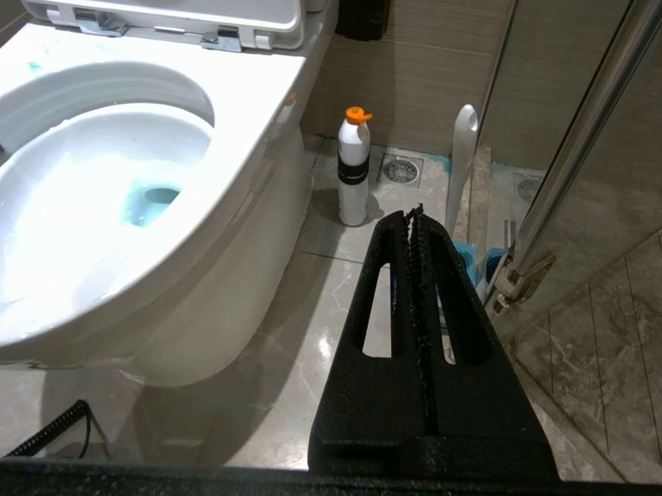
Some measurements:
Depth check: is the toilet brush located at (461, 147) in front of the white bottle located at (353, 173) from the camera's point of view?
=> Yes
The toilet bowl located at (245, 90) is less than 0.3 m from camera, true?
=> No
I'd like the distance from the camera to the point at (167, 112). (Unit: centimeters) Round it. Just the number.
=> 65
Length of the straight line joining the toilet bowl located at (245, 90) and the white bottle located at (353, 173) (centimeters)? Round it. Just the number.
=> 30
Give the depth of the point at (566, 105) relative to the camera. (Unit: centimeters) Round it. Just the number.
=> 84
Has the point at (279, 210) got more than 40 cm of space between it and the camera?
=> Yes
